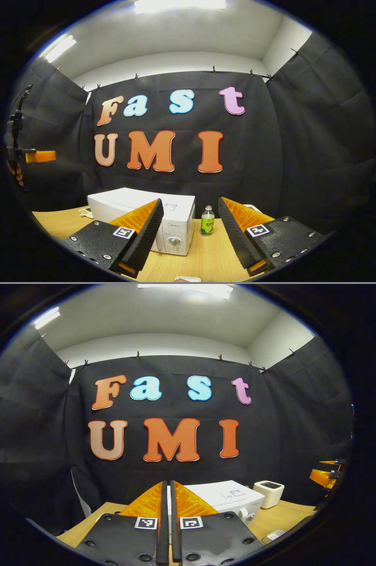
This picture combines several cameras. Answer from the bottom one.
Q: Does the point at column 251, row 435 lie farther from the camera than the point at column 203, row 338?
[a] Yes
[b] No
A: [b] No
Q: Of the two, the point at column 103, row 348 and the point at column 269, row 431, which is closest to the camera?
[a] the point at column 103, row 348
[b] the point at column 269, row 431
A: [b] the point at column 269, row 431
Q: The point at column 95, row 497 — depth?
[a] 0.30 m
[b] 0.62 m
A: [b] 0.62 m
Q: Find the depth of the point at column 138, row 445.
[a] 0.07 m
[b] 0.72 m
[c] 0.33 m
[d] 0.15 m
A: [b] 0.72 m
